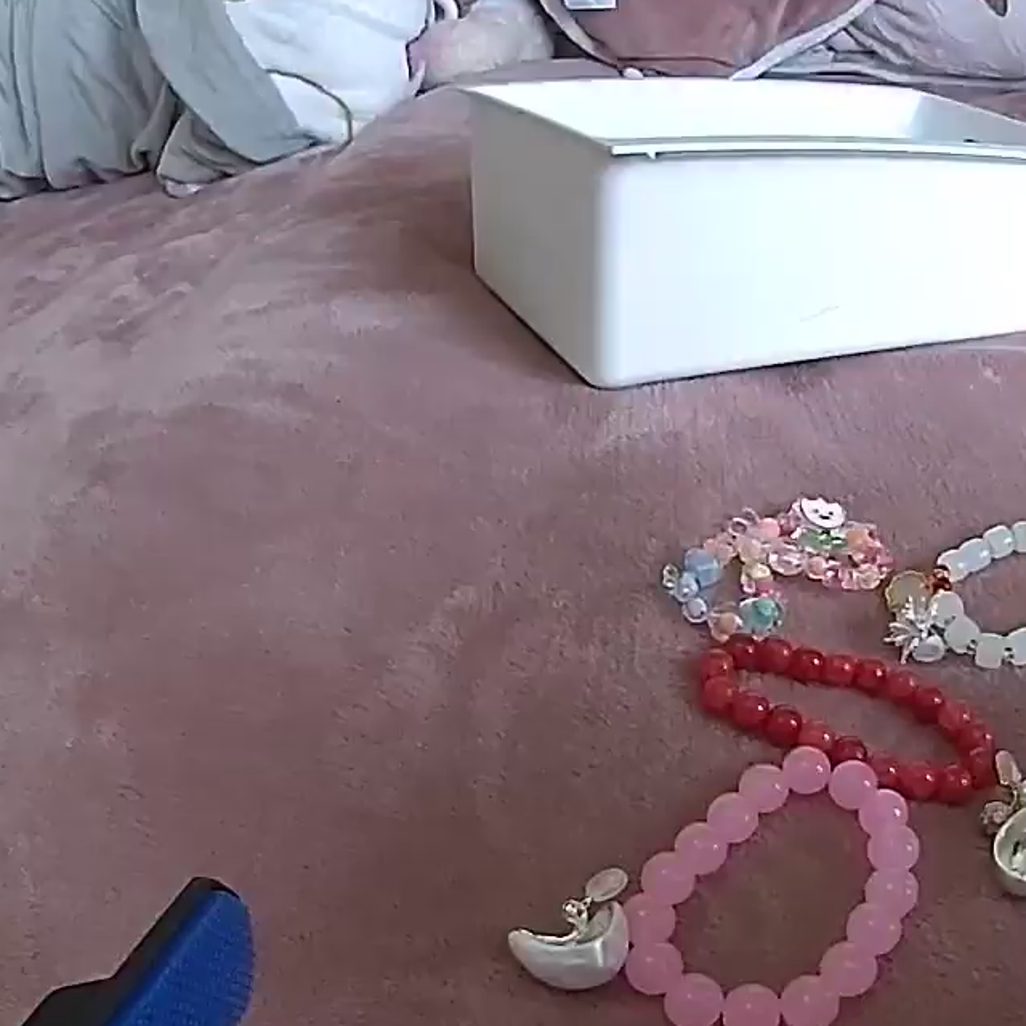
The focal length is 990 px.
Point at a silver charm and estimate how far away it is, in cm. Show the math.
Location: (590, 948)
Edge pixels: (532, 975), (624, 912)
Size in pixels = sqrt((624 - 532)**2 + (975 - 912)**2) = 112 px
Real size ~ 2.3 cm
Distance = focal length * real size / size in pixels = 990 * 2.3 / 112 = 20.3 cm
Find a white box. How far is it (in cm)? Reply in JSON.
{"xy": [661, 225], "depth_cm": 33.5}
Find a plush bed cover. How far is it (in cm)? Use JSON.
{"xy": [55, 557], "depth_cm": 25.1}
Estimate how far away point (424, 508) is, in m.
0.298
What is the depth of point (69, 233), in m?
0.723
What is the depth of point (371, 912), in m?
0.195
